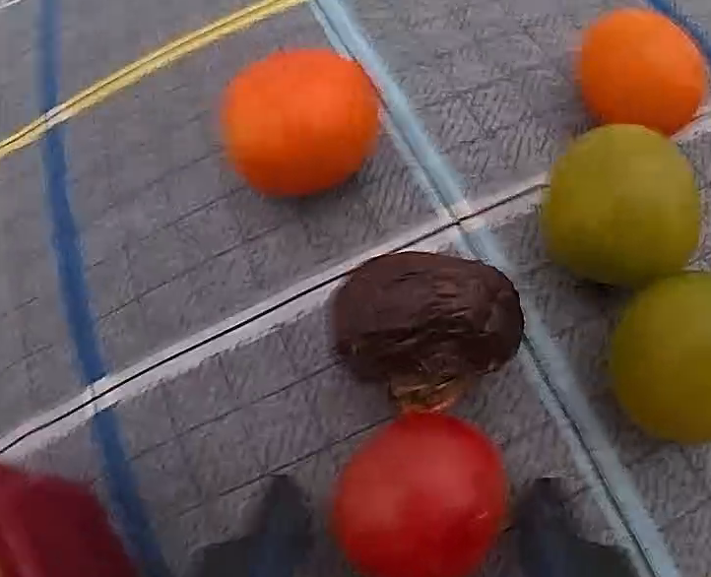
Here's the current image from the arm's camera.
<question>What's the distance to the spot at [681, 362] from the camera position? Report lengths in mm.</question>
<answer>98</answer>
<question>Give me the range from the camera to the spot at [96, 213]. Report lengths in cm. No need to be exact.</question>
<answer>17</answer>
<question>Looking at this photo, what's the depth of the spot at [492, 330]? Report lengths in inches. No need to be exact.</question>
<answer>4</answer>
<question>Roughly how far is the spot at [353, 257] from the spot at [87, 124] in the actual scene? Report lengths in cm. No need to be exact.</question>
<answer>11</answer>
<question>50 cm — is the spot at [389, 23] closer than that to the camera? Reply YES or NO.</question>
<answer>YES</answer>
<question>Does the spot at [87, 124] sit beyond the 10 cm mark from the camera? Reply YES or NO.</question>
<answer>YES</answer>
